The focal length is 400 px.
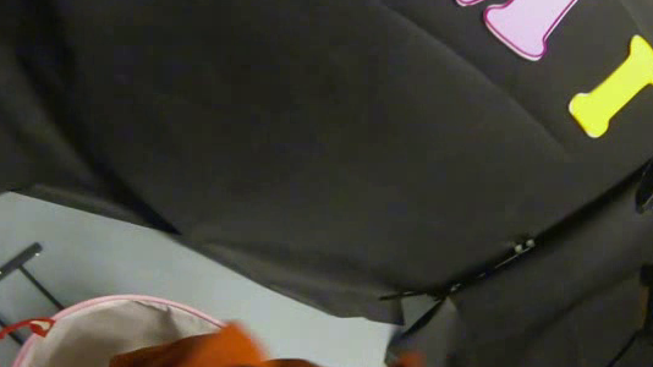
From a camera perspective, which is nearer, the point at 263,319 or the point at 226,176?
the point at 226,176

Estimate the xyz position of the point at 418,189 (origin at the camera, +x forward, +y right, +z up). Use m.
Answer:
(0.843, 0.204, -0.010)

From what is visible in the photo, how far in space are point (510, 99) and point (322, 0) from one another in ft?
1.223

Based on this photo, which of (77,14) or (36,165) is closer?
(77,14)

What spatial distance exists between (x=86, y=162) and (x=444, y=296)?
1.164m

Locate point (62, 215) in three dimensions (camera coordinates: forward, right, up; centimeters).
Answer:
(97.0, -77.8, -10.0)

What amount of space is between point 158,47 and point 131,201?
594 mm

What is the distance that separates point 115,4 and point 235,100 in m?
0.300

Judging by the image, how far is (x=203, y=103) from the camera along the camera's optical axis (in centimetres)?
71.1

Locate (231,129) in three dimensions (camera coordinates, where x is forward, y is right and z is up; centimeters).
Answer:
(75.8, -18.5, 12.5)

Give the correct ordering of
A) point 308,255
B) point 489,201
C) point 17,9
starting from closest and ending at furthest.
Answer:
1. point 17,9
2. point 489,201
3. point 308,255

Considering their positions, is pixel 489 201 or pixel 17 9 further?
pixel 489 201

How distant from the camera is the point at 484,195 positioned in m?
0.826

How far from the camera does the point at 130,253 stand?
1.023 metres

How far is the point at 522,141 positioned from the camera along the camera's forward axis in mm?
703

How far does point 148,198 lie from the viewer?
962 mm

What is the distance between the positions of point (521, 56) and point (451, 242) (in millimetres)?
569

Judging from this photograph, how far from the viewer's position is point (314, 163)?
817mm

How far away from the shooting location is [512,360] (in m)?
0.975

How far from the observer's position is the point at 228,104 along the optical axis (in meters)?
0.711

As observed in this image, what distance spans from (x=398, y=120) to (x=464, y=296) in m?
0.754

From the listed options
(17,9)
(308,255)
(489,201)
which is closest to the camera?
(17,9)

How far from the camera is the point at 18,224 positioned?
2.844 feet
